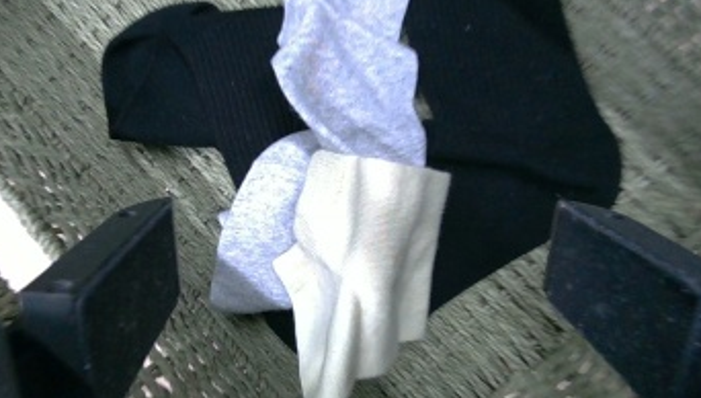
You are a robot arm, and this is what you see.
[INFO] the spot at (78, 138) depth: 24 centimeters.
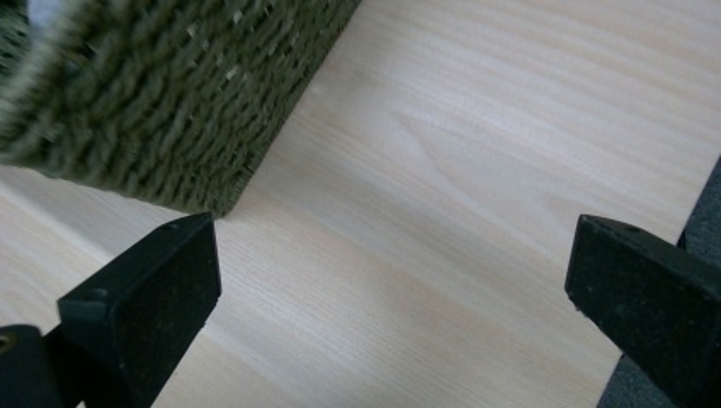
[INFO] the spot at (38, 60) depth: 9 centimeters.
